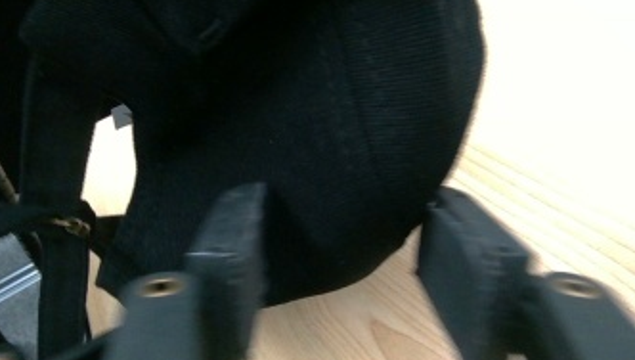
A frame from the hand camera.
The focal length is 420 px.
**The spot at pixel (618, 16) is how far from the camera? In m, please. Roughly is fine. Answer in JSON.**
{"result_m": 0.36}

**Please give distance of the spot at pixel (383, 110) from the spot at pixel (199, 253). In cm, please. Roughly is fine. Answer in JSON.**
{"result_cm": 5}

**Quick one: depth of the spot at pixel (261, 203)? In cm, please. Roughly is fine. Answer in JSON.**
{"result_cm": 10}

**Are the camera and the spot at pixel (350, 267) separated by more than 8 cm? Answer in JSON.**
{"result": true}

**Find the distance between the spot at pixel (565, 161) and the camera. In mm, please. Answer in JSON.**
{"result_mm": 253}

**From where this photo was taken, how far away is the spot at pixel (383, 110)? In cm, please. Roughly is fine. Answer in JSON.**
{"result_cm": 10}

